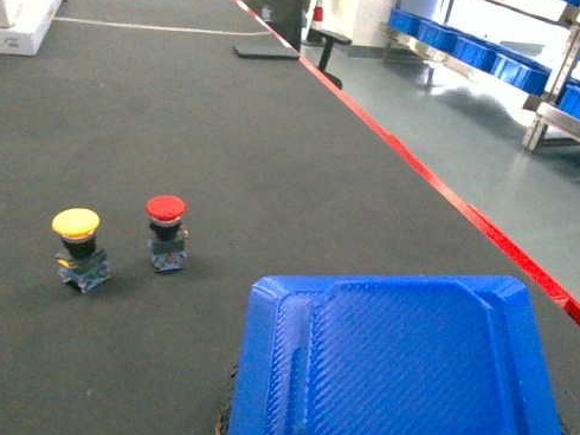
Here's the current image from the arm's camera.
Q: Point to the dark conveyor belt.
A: (300, 143)
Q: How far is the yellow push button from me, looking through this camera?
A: 46.7 centimetres
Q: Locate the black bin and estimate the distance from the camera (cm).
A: can't see any black bin
